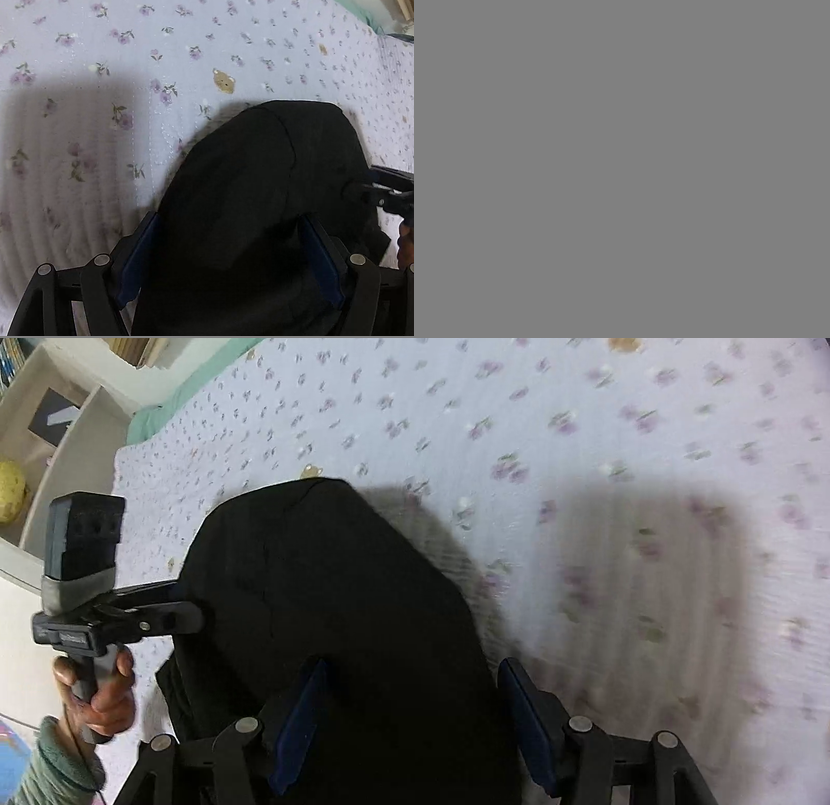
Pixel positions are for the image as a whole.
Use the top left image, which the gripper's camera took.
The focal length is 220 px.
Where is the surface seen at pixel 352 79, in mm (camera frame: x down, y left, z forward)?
(-144, -235, 282)

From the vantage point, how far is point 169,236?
0.358ft

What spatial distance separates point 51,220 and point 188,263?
7.6 cm

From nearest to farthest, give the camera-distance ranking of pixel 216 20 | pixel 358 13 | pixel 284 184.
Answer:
pixel 284 184 < pixel 216 20 < pixel 358 13

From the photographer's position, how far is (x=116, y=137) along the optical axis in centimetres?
11.7

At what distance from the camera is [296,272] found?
0.107 meters

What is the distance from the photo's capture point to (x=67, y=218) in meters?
0.099

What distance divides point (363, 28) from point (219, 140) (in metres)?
0.492

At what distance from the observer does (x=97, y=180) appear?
110 mm

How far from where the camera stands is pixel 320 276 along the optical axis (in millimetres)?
78

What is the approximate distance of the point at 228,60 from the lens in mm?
160

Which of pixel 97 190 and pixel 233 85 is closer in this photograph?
pixel 97 190

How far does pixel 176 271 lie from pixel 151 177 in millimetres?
55

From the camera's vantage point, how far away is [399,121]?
0.393 metres

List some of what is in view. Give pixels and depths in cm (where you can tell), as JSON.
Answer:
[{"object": "black garment", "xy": [259, 198]}, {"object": "floral bedspread", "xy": [130, 19], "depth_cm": 11.7}]

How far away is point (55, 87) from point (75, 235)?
8.0 centimetres

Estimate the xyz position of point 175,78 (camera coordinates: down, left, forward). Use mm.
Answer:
(-58, 22, 135)
